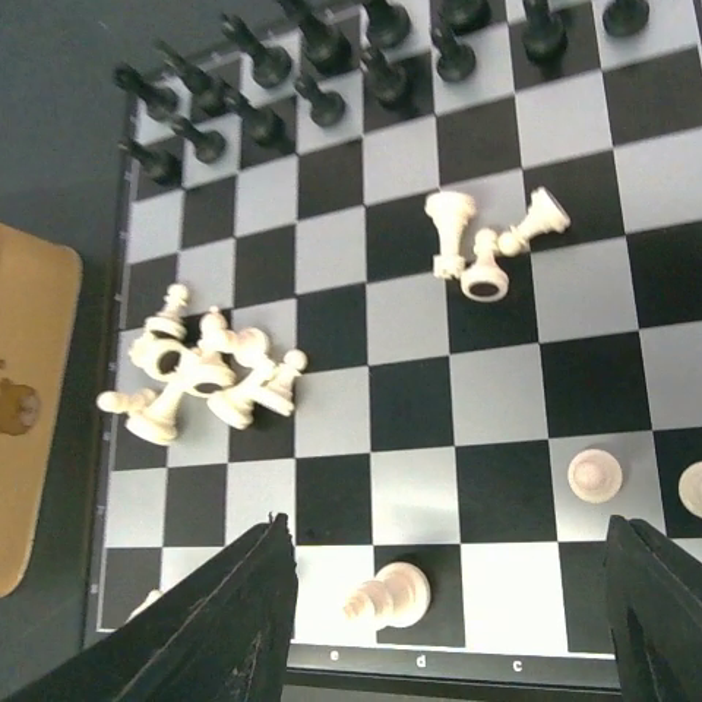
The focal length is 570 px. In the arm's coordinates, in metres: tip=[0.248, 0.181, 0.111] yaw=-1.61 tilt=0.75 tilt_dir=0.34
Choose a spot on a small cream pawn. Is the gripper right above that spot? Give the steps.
Small cream pawn: pixel (544, 218)
Where the gripper would land: (542, 522)
Error right in the picture ~ 0.006 m
Error up in the picture ~ 0.095 m
Picture right, in the arm's axes = (cos(yaw), sin(yaw)) = (cos(-1.61), sin(-1.61)) = (-0.039, -0.999)
Picture up, in the arm's axes = (-sin(yaw), cos(yaw)) = (0.999, -0.039)
Move = error right * picture right + error up * picture up = 0.006 * (-0.039, -0.999) + 0.095 * (0.999, -0.039) = (0.095, -0.010) m
Goal = tip + move = (0.248, 0.181) + (0.095, -0.010) = (0.343, 0.171) m
Length of the move = sqrt(0.095**2 + (-0.010)**2) = 0.096 m
Lined up (within 0.02 m)? 0.096 >= 0.02, so no
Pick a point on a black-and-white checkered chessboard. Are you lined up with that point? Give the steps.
Black-and-white checkered chessboard: pixel (446, 408)
Where the gripper would land: (542, 522)
Error right in the picture ~ -0.031 m
Error up in the picture ~ 0.037 m
Picture right, in the arm's axes = (cos(yaw), sin(yaw)) = (cos(-1.61), sin(-1.61)) = (-0.039, -0.999)
Picture up, in the arm's axes = (-sin(yaw), cos(yaw)) = (0.999, -0.039)
Move = error right * picture right + error up * picture up = -0.031 * (-0.039, -0.999) + 0.037 * (0.999, -0.039) = (0.038, 0.030) m
Goal = tip + move = (0.248, 0.181) + (0.038, 0.030) = (0.286, 0.211) m
Length of the move = sqrt(0.038**2 + 0.030**2) = 0.048 m
Lined up (within 0.02 m)? 0.048 >= 0.02, so no
